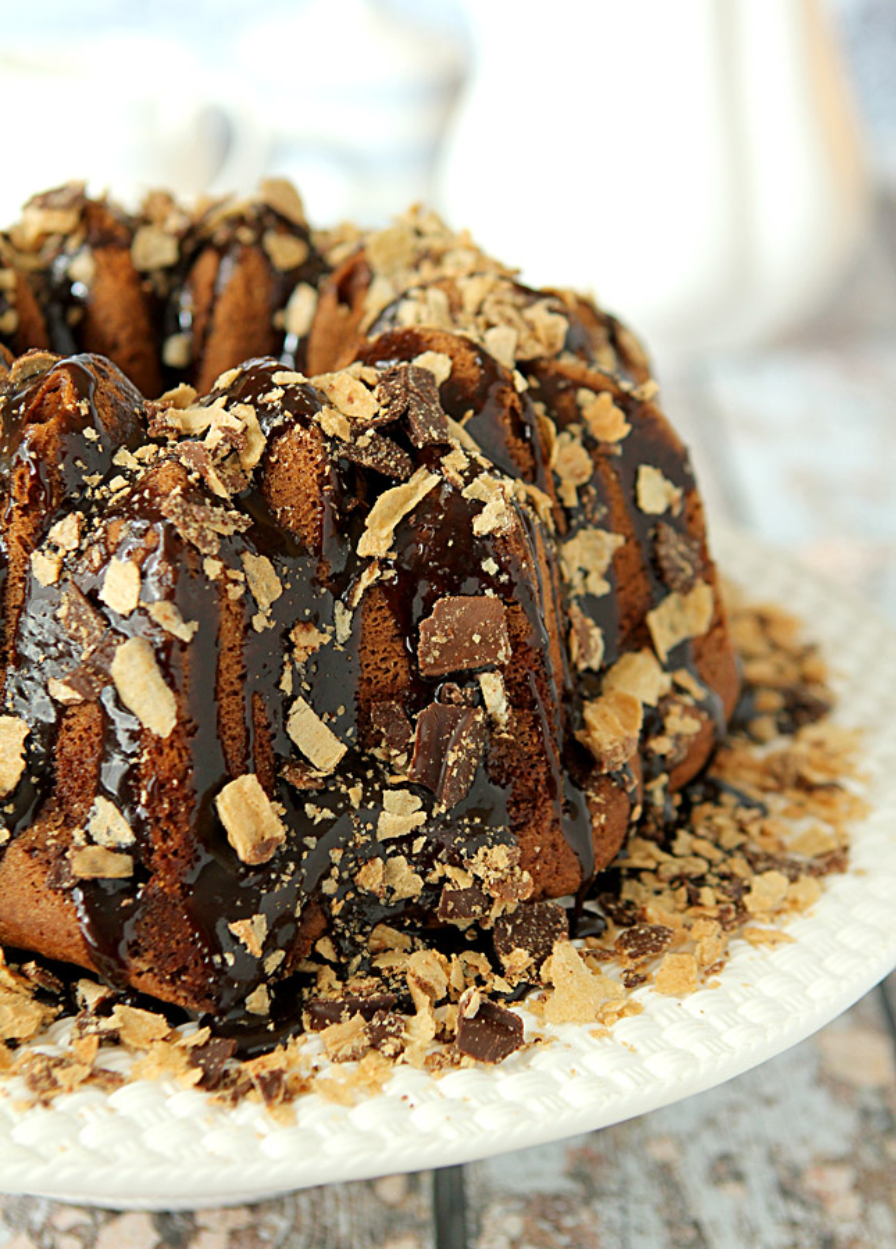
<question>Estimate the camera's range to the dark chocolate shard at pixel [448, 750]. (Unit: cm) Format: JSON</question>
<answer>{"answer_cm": 45}</answer>
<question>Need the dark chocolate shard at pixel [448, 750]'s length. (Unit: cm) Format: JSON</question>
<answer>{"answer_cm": 2}</answer>
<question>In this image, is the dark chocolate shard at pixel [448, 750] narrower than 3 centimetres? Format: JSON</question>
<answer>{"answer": true}</answer>
